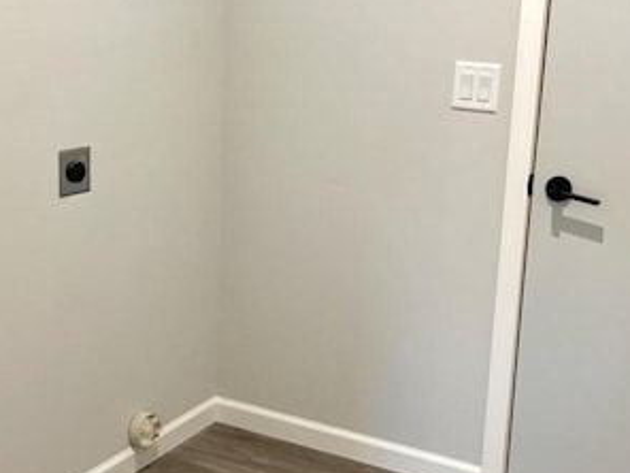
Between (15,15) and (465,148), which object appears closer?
(15,15)

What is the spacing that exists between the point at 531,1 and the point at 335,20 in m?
0.55

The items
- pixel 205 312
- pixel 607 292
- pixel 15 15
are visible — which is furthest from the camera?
pixel 205 312

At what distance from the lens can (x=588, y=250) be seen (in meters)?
2.62

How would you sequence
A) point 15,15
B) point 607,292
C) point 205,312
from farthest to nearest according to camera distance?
point 205,312, point 607,292, point 15,15

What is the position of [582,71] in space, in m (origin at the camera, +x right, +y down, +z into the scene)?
(0.66, -0.41, 2.53)

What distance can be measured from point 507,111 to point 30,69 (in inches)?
47.6

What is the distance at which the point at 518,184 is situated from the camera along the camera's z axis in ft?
8.72

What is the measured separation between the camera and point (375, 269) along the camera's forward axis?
9.61ft

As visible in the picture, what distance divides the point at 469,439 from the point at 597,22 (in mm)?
1200

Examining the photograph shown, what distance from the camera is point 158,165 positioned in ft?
9.19

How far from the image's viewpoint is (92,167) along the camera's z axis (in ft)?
8.33

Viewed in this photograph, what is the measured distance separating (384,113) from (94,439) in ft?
3.96

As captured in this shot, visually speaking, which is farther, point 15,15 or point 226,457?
point 226,457

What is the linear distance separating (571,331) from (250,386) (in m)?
1.06

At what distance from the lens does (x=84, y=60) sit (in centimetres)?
244

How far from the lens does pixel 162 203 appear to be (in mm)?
2848

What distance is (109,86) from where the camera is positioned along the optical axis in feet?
8.37

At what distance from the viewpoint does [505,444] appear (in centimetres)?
285

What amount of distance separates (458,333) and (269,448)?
0.73 meters

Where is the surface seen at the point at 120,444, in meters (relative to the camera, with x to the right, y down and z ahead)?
(-0.56, 0.59, 2.85)

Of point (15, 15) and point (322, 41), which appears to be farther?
point (322, 41)

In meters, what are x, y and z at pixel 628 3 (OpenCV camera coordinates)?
(0.74, -0.56, 2.44)
